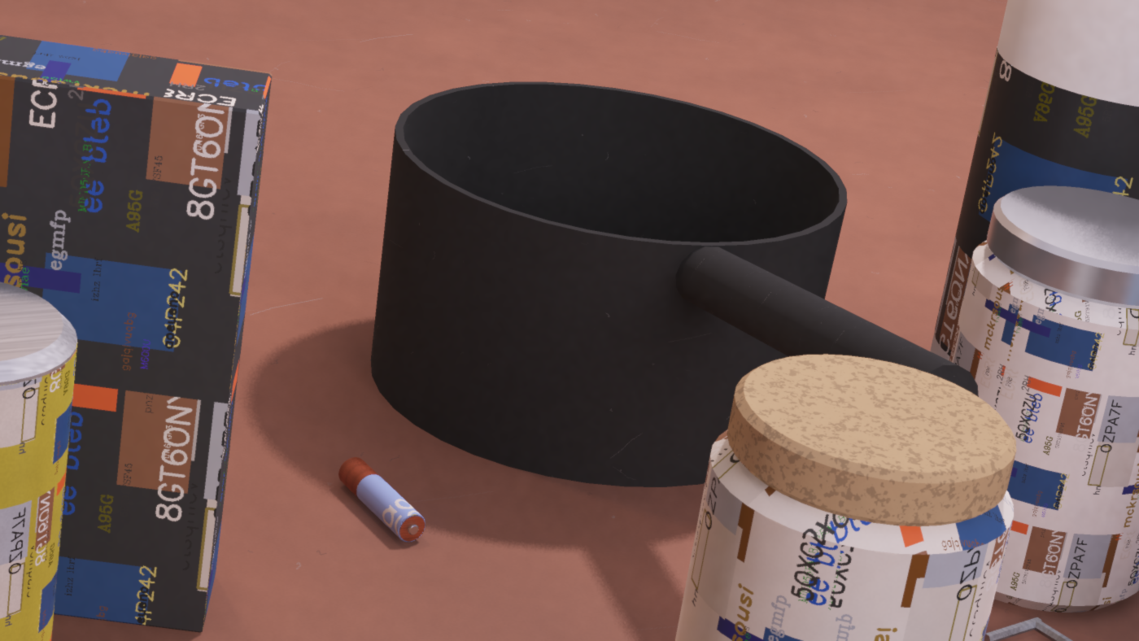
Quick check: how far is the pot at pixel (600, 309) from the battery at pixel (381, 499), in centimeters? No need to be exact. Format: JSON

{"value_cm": 10}

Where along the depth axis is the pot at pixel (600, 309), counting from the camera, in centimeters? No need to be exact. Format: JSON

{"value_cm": 93}

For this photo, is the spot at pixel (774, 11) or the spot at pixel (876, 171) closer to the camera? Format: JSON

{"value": "spot at pixel (876, 171)"}

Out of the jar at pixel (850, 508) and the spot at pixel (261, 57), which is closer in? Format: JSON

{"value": "jar at pixel (850, 508)"}

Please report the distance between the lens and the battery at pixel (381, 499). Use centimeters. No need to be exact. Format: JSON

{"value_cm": 90}

